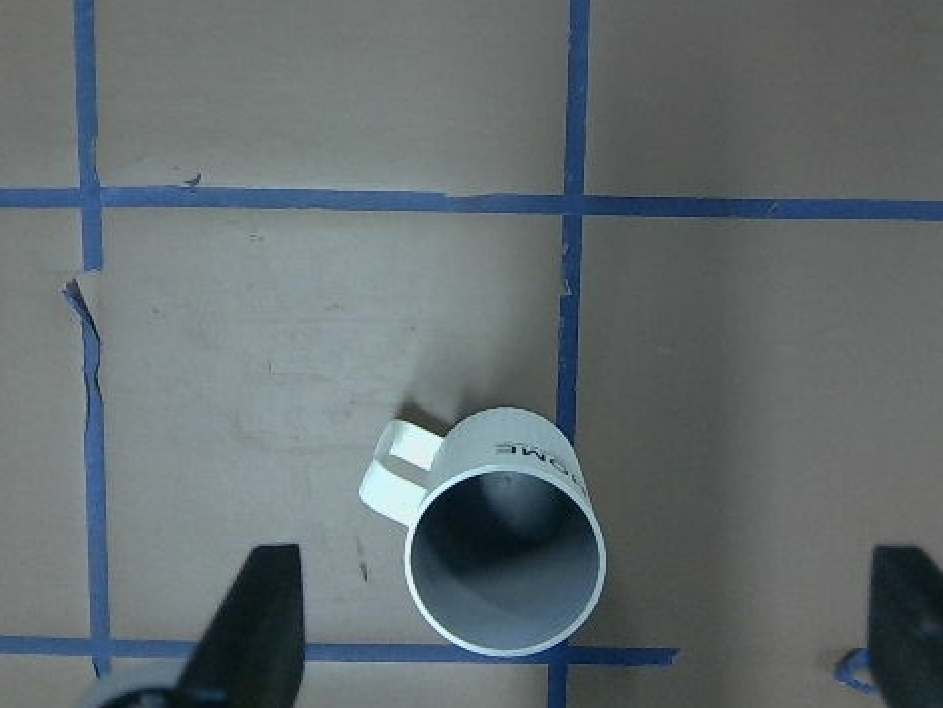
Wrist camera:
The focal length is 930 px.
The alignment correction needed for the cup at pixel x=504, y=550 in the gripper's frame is 1.4 cm left and 13.5 cm down.
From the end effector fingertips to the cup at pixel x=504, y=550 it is 32.7 cm.
